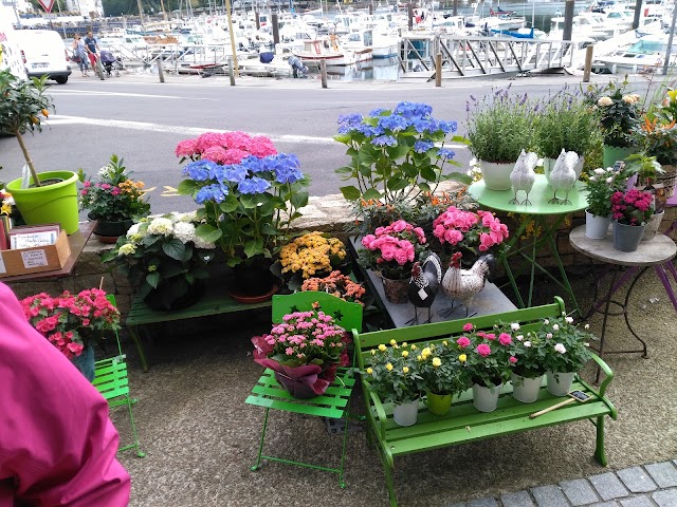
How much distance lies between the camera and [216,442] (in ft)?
9.52

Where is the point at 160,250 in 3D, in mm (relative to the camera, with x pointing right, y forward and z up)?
(-1061, 3287, 16)

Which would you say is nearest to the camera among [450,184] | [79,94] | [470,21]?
[450,184]

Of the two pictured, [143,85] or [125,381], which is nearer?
[125,381]

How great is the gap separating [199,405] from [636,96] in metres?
3.61

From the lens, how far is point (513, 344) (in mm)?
2529

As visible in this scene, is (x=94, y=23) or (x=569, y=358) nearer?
(x=569, y=358)

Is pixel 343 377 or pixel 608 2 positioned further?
pixel 608 2

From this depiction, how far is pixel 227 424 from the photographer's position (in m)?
3.02

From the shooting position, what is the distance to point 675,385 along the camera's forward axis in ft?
10.2

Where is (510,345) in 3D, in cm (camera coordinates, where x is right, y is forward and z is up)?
(78, 252, -42)

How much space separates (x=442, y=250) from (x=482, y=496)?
1.32 meters

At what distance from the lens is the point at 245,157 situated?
3309mm

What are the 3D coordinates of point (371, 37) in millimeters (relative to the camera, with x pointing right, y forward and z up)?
(1987, 32938, 12897)

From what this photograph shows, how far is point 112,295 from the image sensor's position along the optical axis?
3.35 metres

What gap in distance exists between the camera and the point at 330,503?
2.49m

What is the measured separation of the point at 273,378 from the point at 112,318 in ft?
3.06

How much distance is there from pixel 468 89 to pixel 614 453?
12.6 meters

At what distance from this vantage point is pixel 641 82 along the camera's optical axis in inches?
513

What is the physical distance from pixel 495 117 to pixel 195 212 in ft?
6.51

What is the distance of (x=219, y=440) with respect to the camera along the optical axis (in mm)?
2908

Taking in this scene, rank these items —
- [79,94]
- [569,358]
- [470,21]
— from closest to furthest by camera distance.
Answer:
[569,358]
[79,94]
[470,21]

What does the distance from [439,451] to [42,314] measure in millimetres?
2118
